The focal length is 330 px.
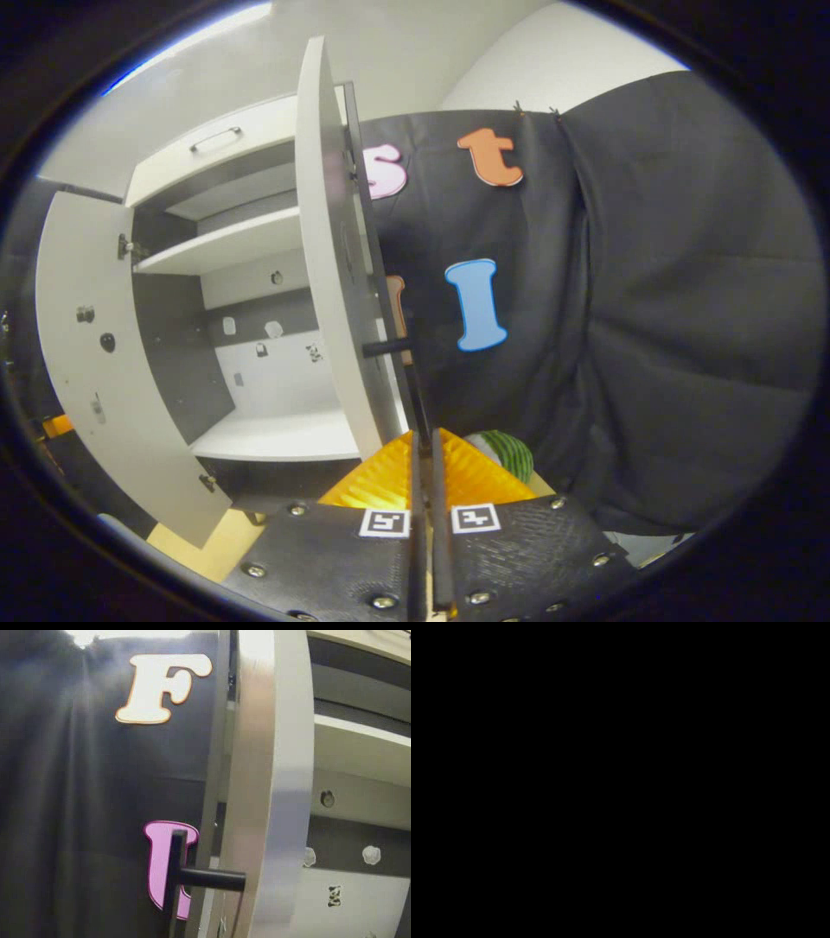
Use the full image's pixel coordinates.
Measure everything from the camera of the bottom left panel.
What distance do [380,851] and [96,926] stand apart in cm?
27.1

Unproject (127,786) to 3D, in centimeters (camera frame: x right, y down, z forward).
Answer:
(-7.8, 0.2, 31.5)

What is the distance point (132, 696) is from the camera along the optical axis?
339mm

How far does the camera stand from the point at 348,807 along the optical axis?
19.2 centimetres

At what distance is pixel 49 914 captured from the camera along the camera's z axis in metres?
0.26

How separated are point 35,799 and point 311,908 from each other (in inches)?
10.71

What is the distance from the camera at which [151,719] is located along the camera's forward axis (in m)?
0.33

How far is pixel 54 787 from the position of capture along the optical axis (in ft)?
0.98

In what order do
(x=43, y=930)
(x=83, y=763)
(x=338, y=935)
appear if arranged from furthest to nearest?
(x=83, y=763), (x=43, y=930), (x=338, y=935)

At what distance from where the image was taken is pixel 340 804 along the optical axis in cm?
19.2

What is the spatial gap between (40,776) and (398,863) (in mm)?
329

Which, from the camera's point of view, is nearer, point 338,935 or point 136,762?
point 338,935

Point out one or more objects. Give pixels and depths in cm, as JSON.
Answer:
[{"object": "grey double-door shoe cabinet", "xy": [393, 783], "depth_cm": 19.6}]

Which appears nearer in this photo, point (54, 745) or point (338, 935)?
point (338, 935)

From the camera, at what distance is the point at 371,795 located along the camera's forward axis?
7.68 inches

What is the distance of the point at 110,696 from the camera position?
1.114ft

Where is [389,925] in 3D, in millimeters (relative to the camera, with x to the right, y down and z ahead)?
(143, 107, 188)

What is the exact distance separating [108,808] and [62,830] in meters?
0.05
